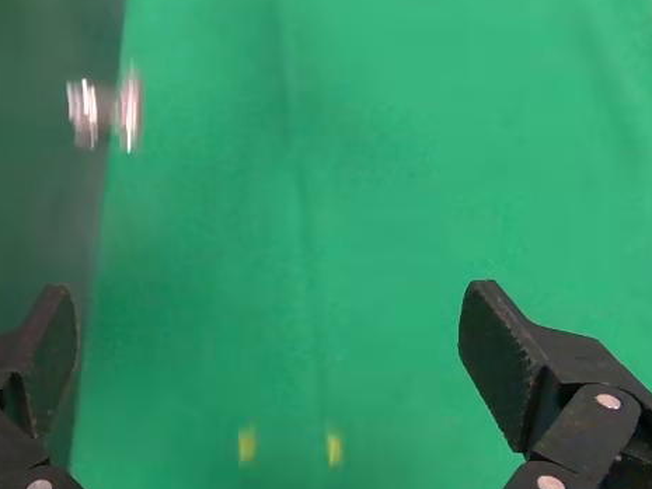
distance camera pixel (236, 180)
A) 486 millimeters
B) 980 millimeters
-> A
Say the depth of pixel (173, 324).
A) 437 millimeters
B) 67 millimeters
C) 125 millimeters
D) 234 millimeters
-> A
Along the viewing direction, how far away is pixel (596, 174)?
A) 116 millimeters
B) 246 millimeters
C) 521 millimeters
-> C
